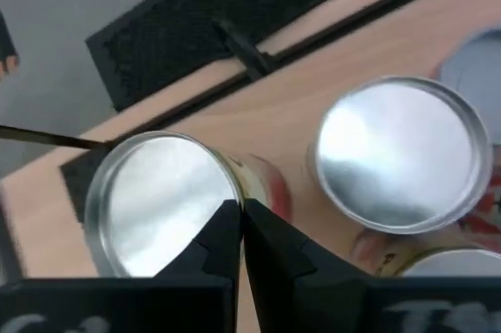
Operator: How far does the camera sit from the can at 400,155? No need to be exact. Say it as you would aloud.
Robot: one hundred thirty-seven millimetres
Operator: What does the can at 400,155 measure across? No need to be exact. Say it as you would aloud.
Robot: sixty-nine millimetres
